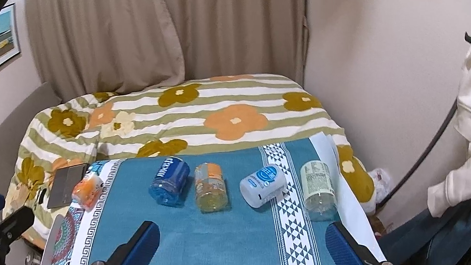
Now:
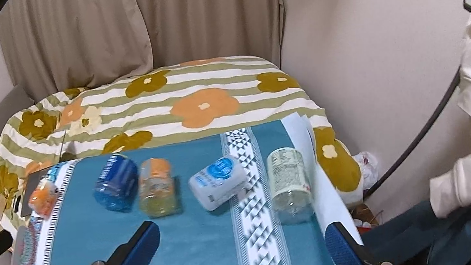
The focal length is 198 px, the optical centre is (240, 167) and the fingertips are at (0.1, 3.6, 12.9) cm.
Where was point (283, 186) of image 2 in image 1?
[315, 190]
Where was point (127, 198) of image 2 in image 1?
[180, 195]
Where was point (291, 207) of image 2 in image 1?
[320, 206]
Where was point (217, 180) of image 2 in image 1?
[264, 183]
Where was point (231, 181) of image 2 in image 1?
[274, 184]
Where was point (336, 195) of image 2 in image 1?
[355, 201]
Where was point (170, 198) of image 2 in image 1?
[222, 196]
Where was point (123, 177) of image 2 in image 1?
[179, 177]
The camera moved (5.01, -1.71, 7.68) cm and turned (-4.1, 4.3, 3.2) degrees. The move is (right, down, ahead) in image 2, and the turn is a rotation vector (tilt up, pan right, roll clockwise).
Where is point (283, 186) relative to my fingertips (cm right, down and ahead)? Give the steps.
Match in image 1: (315, 190)
Lens distortion: too large to triangulate
Estimated depth ≈ 26.9 cm
Right of the camera = (x − centre x) × depth ÷ focal length = (283 − 240) × 26.9 ÷ 198 = 5.8 cm
Down from the camera = (y − centre y) × depth ÷ focal length = (186 − 167) × 26.9 ÷ 198 = 2.6 cm
Offset = (right, down, depth) − fingertips = (5.8, 2.6, 26.9) − (0.1, 3.6, 12.9) = (5.7, -1.0, 14.0) cm
Would closing now pinch that exact spot? no
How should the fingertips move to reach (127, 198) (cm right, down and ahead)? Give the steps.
Match in image 1: (180, 195)
Lens distortion: too large to triangulate
Estimated depth ≈ 30.7 cm
Right of the camera ≈ -20.0 cm
Down from the camera ≈ 5.4 cm
Offset = (right, down, depth) − fingertips = (-20.0, 5.4, 30.7) − (0.1, 3.6, 12.9) = (-20.1, 1.8, 17.8) cm
Would closing now pinch that exact spot? no
